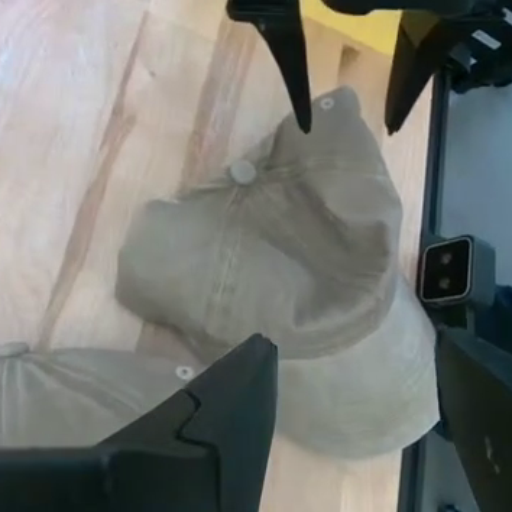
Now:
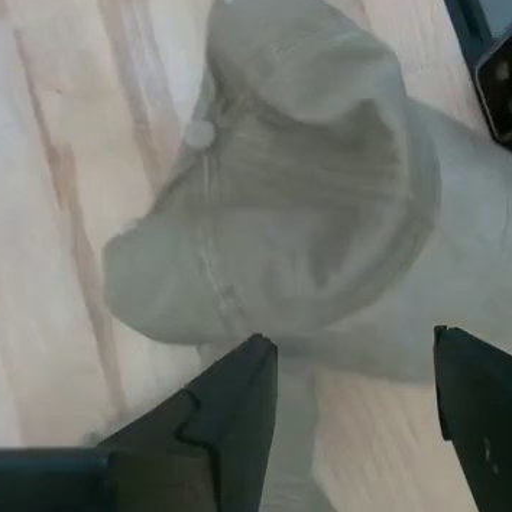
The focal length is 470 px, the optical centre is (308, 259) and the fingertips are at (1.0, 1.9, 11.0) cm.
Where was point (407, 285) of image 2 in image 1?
[342, 357]
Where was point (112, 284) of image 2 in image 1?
[138, 234]
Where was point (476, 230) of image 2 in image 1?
[400, 346]
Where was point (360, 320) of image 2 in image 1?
[304, 365]
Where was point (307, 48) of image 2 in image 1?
[358, 170]
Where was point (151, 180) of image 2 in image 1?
[183, 176]
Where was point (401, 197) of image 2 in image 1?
[377, 295]
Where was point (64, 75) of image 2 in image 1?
[163, 66]
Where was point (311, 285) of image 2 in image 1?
[291, 319]
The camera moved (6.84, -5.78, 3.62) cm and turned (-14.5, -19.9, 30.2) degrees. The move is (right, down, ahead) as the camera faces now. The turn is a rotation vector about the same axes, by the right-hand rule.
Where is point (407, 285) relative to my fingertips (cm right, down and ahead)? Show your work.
Match in image 1: (342, 357)
Lens distortion: small
With the camera's turn undone = (342, 357) rotated by (14.5, 19.9, -30.2) degrees = (527, 166)
Shift in x = 527 - 407 = 120 px
Pixels from centre = 527 - 308 = 219 px
Depth = (focal length × move right - pixels from centre × move ahead) / shift = (470 × 6.84 - 219 × 3.62) / 120 = (3214.8 - 792.78) / 120 = 2422.02 / 120 = 20.2 cm
Right of the camera = (x - centre x) × depth / focal length = (407 - 308) × 20.2 / 470 = 4.3 cm
Down from the camera = (y - centre y) × depth / focal length = (285 - 259) × 20.2 / 470 = 1.1 cm
From the fingertips = (right, down, depth) - fingertips = (4.3, 1.1, 20.2) - (1.0, 1.9, 11.0) = (3.3, -0.8, 9.2) cm
Between the fingers? no
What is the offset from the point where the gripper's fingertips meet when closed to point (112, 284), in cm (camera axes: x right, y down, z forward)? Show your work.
Match in image 1: (138, 234)
Lens distortion: small
With the camera's turn undone = (138, 234) rotated by (14.5, 19.9, -30.2) degrees = (279, 166)
Shift in x = 279 - 112 = 167 px
Pixels from centre = 279 - 308 = -29 px
Depth = (focal length × move right - pixels from centre × move ahead) / shift = (470 × 6.84 - (-29) × 3.62) / 167 = (3214.8 - (-104.98)) / 167 = 3319.78 / 167 = 19.9 cm
Right of the camera = (x - centre x) × depth / focal length = (112 - 308) × 19.9 / 470 = -8.3 cm
Down from the camera = (y - centre y) × depth / focal length = (284 - 259) × 19.9 / 470 = 1.1 cm
From the fingertips = (right, down, depth) - fingertips = (-8.3, 1.1, 19.9) - (1.0, 1.9, 11.0) = (-9.3, -0.8, 8.9) cm
Between the fingers? no
